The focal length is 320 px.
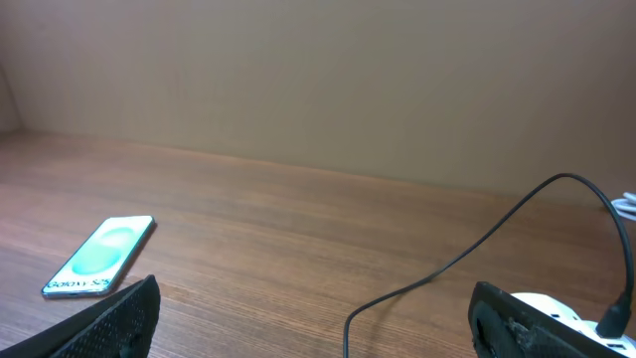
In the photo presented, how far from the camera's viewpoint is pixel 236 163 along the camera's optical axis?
26.38 inches

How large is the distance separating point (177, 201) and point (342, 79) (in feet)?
1.148

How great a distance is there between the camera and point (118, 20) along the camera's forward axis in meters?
0.653

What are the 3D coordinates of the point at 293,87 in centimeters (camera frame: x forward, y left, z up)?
(60.8, 4.0, 17.1)

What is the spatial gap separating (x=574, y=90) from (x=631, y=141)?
118 millimetres

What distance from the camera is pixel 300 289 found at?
350 mm

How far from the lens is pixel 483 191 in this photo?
58.1 centimetres

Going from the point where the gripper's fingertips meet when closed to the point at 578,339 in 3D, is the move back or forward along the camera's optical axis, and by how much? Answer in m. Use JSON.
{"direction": "back", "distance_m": 0.033}

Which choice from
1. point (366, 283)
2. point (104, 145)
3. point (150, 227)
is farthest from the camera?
point (104, 145)

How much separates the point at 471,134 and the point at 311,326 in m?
0.425

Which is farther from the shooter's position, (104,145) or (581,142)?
(104,145)

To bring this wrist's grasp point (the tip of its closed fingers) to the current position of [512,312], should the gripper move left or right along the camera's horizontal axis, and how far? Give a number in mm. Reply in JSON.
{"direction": "right", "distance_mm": 47}

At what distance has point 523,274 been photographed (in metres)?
0.381

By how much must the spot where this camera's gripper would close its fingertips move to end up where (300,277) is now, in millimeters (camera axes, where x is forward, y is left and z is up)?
(273, 16, -79)

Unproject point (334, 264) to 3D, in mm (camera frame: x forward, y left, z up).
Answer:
(391, -23, -104)

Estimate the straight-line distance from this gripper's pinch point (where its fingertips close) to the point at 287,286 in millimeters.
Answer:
274

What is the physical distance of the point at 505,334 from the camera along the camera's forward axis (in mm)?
78

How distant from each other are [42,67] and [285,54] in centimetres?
62.6

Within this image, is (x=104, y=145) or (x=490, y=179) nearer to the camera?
(x=490, y=179)

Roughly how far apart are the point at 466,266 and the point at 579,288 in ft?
0.392

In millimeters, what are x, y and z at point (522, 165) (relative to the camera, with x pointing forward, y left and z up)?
(549, -355, 21)

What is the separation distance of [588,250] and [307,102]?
486 mm

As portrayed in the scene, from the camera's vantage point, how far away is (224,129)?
0.691 m

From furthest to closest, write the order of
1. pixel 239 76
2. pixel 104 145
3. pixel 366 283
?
pixel 104 145 > pixel 239 76 > pixel 366 283

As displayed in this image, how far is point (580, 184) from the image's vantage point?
0.533 metres

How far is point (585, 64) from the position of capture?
1.529 feet
